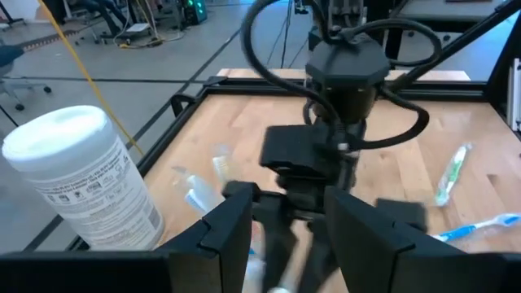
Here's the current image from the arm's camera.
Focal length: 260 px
Would swinging the camera left bring the white canister closer to the middle of the image?
[A] no
[B] yes
=> B
If the white canister were moved to the opposite side of the gripper, would it then be to the right of the gripper from the camera's view?
[A] no
[B] yes
=> B
